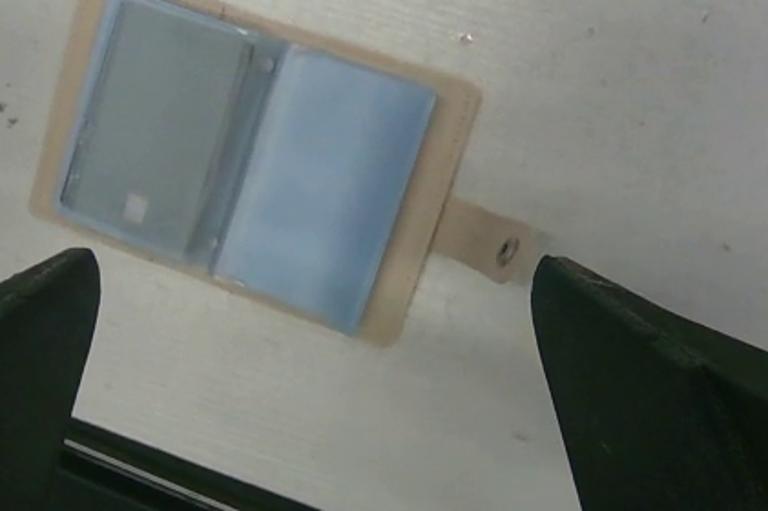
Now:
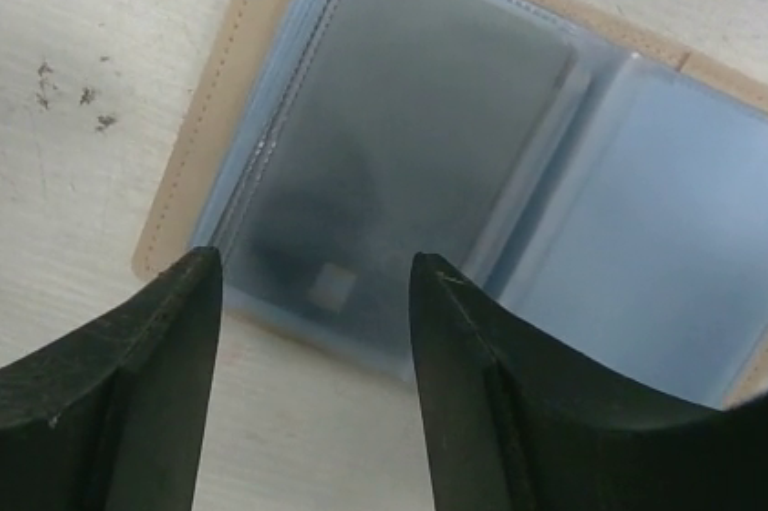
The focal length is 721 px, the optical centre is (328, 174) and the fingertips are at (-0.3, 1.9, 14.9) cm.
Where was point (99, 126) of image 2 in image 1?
[9, 125]
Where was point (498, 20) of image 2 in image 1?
[207, 35]
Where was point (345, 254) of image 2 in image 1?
[139, 188]
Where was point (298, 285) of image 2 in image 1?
[117, 209]
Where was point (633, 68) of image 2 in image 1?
[294, 54]
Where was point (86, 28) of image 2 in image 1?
out of view
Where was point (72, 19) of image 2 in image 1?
out of view
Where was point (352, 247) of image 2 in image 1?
[142, 183]
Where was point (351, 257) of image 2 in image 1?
[142, 189]
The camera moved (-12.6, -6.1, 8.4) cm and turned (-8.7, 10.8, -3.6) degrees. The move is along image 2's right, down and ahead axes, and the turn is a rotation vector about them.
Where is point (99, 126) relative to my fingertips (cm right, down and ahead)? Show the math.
Same point in image 1: (9, 125)
Lens distortion: small
Corrected for the turn = (9, 125) rotated by (8.7, -10.8, 3.6) degrees = (-174, -27)
Parallax in x = -174 - 99 = -273 px
Pixels from centre = -174 - 328 = -502 px
Depth = (focal length * move right - pixels from centre * move ahead) / parallax = (721 * (-12.6) - (-502) * 8.4) / (-273) = (-9084.6 - (-4216.8)) / (-273) = -4867.8 / (-273) = 17.8 cm
Right of the camera = (x - centre x) * depth / focal length = (99 - 328) * 17.8 / 721 = -5.7 cm
Down from the camera = (y - centre y) * depth / focal length = (126 - 174) * 17.8 / 721 = -1.2 cm
From the fingertips = (right, down, depth) - fingertips = (-5.7, -1.2, 17.8) - (-0.3, 1.9, 14.9) = (-5.4, -3.1, 2.9) cm
Would the fingertips close on that exact spot? no
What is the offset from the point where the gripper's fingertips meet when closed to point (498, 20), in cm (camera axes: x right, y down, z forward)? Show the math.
Same point in image 1: (207, 35)
Lens distortion: small
Corrected for the turn = (207, 35) rotated by (8.7, -10.8, 3.6) degrees = (66, -107)
Parallax in x = 66 - 498 = -432 px
Pixels from centre = 66 - 328 = -262 px
Depth = (focal length * move right - pixels from centre * move ahead) / parallax = (721 * (-12.6) - (-262) * 8.4) / (-432) = (-9084.6 - (-2200.8)) / (-432) = -6883.8 / (-432) = 15.9 cm
Right of the camera = (x - centre x) * depth / focal length = (498 - 328) * 15.9 / 721 = 3.7 cm
Down from the camera = (y - centre y) * depth / focal length = (20 - 174) * 15.9 / 721 = -3.4 cm
From the fingertips = (right, down, depth) - fingertips = (3.7, -3.4, 15.9) - (-0.3, 1.9, 14.9) = (4.0, -5.3, 1.0) cm
Would the fingertips close on that exact spot? no
